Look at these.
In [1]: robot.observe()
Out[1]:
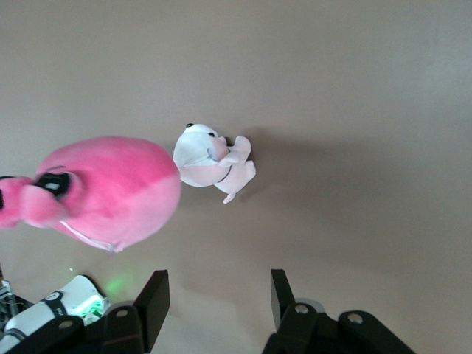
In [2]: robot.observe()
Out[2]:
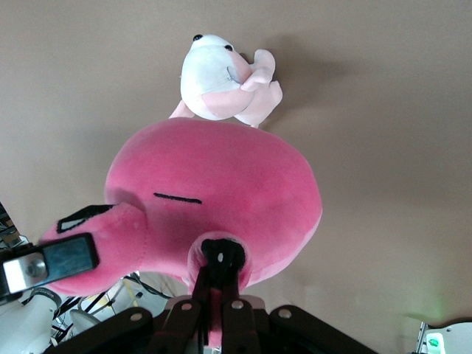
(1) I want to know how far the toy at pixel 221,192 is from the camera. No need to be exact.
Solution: 18 cm
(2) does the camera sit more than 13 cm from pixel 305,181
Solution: yes
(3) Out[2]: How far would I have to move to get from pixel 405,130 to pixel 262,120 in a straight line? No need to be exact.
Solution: 23 cm
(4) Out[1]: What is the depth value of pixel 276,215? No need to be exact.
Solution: 62 cm
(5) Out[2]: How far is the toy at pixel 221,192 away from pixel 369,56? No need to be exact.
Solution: 36 cm
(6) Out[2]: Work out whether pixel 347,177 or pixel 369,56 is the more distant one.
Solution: pixel 347,177
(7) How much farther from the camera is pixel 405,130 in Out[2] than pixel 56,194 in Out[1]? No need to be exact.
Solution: 15 cm
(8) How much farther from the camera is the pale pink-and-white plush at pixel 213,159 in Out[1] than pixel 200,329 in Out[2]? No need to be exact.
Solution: 37 cm
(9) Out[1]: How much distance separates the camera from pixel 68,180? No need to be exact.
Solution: 30 cm
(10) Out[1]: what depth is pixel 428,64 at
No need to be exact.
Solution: 44 cm
